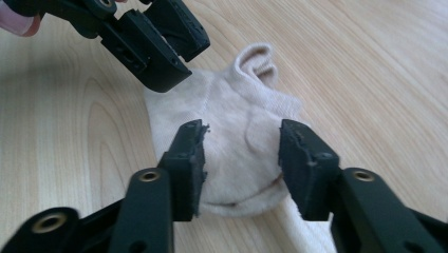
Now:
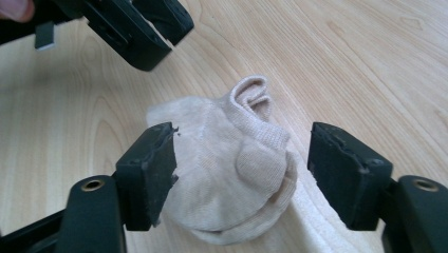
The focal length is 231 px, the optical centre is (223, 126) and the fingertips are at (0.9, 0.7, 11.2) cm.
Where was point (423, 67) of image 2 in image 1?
[425, 35]
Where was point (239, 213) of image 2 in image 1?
[253, 184]
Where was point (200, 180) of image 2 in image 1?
[208, 154]
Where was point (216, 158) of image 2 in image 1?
[222, 130]
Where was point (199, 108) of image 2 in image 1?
[200, 81]
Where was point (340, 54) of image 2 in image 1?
[341, 25]
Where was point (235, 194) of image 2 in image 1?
[246, 166]
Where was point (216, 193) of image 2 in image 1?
[225, 166]
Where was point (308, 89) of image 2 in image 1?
[310, 61]
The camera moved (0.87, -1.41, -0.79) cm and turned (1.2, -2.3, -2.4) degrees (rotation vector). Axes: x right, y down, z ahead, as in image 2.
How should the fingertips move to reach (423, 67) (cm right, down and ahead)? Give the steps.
In image 1: (425, 35)
Lens distortion: small
With the camera's turn undone = (425, 35) rotated by (-1.2, 2.3, 2.4) degrees = (444, 46)
Disparity in x = 444 − 423 = 21 px
Pixels from centre = 444 − 223 = 221 px
Depth = (focal length × move right − pixels from centre × move ahead) / disparity = (231 × 0.87 − 221 × (-0.79)) / 21 = (200.97 − (-174.59)) / 21 = 375.56 / 21 = 17.9 cm
Right of the camera ≈ 15.7 cm
Down from the camera ≈ -4.6 cm
From the fingertips = (right, down, depth) − fingertips = (15.7, -4.6, 17.9) − (0.9, 0.7, 11.2) = (14.8, -5.3, 6.7) cm
Between the fingers? no
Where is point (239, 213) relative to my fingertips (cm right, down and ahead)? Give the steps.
In image 1: (253, 184)
Lens distortion: small
With the camera's turn undone = (253, 184) rotated by (-1.2, 2.3, 2.4) degrees = (260, 191)
Disparity in y = 191 − 213 = -22 px
Pixels from centre = 191 − 126 = 65 px
Depth = (focal length × move down − pixels from centre × move ahead) / disparity = (231 × (-1.41) − 65 × (-0.79)) / (-22) = (-325.71 − (-51.35)) / (-22) = -274.36 / (-22) = 12.5 cm
Right of the camera = (x − centre x) × depth / focal length = (239 − 223) × 12.5 / 231 = 0.9 cm
Down from the camera = (y − centre y) × depth / focal length = (213 − 126) × 12.5 / 231 = 4.7 cm
From the fingertips = (right, down, depth) − fingertips = (0.9, 4.7, 12.5) − (0.9, 0.7, 11.2) = (0.0, 4.0, 1.3) cm
Between the fingers? no
